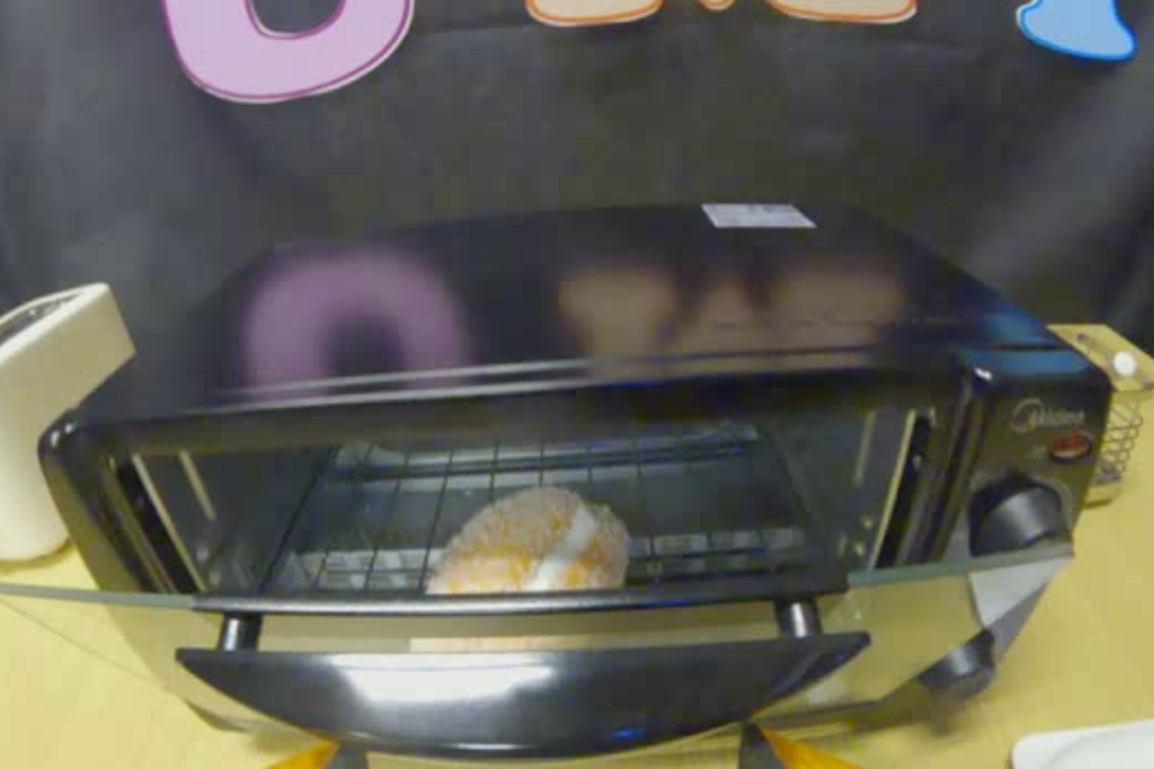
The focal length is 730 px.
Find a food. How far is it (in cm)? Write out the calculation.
Position in the image: (545, 544)
Endpoints: (452, 540), (627, 540)
Apparent size = 627 − 452 = 175 px
True size ≈ 6.0 cm
Depth = focal length × true size ÷ apparent size = 730 × 6.0 ÷ 175 = 25.0 cm
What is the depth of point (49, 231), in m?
0.615
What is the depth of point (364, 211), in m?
0.621
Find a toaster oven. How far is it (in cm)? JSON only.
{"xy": [732, 366], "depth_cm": 18.4}
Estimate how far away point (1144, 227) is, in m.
0.584
